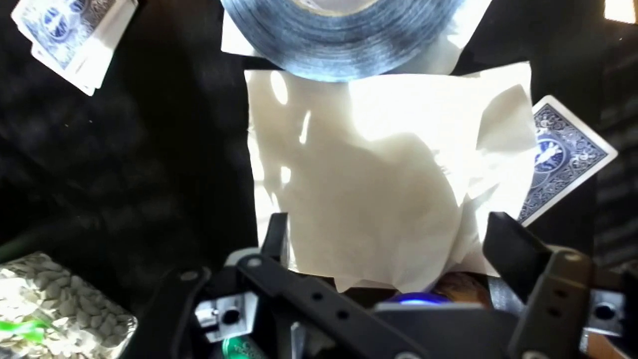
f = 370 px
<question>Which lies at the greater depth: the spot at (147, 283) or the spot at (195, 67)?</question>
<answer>the spot at (147, 283)</answer>
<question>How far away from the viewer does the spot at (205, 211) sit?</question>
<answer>about 33.8 cm</answer>
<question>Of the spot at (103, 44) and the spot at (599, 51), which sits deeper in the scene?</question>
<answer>the spot at (103, 44)</answer>
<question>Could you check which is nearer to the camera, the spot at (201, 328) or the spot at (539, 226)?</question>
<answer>the spot at (201, 328)</answer>
